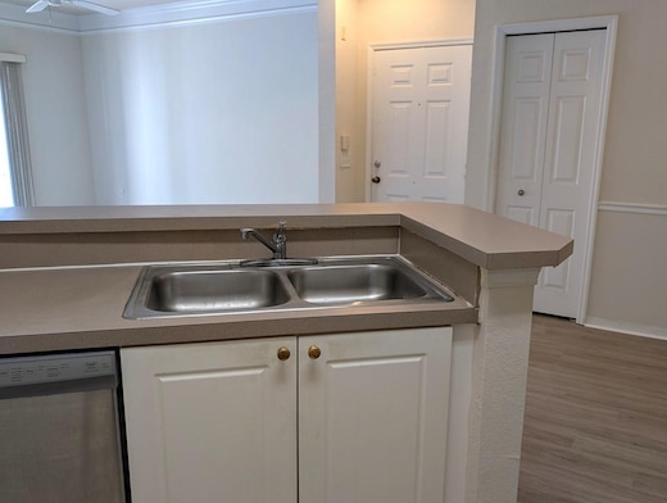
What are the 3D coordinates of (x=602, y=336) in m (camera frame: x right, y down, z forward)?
(1.82, 0.58, 3.69)

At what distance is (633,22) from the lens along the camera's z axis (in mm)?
3463

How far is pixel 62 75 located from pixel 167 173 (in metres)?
1.79

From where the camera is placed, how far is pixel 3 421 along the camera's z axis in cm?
126

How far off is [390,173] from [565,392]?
2657 millimetres

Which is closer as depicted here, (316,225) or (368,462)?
(368,462)

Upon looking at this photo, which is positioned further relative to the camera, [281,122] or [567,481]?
[281,122]

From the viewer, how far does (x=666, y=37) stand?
11.1ft

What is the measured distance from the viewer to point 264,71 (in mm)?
5579

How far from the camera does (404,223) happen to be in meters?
1.96

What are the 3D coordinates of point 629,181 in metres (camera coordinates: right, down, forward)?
(1.95, -0.46, 3.62)

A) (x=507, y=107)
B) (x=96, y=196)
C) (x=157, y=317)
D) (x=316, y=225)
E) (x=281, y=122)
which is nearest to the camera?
(x=157, y=317)

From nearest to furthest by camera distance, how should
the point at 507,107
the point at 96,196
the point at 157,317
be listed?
the point at 157,317 → the point at 507,107 → the point at 96,196

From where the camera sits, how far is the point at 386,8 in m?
4.74

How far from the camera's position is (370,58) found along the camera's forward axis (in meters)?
4.89

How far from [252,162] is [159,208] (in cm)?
381

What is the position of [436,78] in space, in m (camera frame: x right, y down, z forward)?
(0.86, -1.43, 4.62)

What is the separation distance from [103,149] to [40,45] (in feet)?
4.26

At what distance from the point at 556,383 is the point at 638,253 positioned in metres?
1.26

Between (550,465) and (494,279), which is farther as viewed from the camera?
(550,465)

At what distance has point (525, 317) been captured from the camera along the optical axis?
1445 mm

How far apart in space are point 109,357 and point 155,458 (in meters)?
0.29

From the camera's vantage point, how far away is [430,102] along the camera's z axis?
15.4 feet
